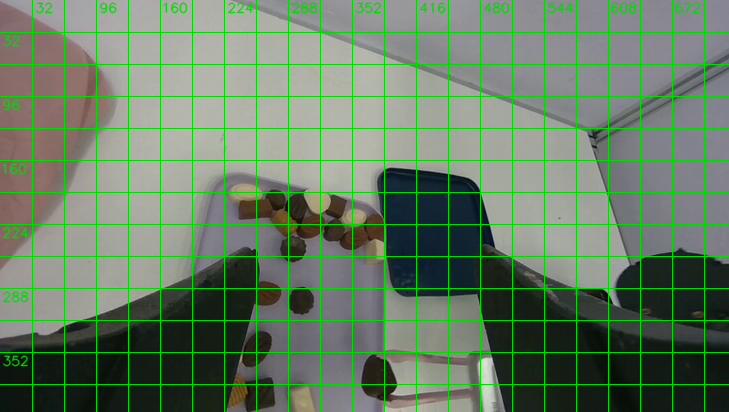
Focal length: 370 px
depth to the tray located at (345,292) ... 0.44 m
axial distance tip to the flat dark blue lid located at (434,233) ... 0.23 m
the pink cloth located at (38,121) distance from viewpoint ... 0.33 m
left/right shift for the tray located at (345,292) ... left by 0.03 m
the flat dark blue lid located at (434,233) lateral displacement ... right by 0.10 m
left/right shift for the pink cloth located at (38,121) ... left by 0.30 m
